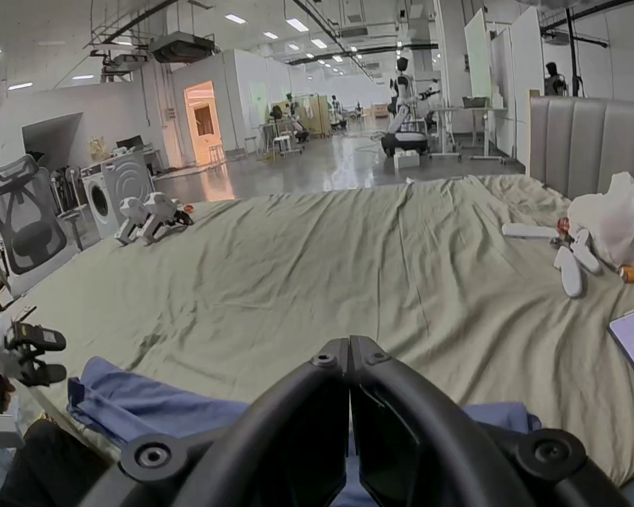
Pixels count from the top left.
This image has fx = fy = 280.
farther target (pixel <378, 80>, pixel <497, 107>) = Pixel <378, 80>
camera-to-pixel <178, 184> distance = 5.21 m
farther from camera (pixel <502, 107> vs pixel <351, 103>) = Pixel <351, 103>
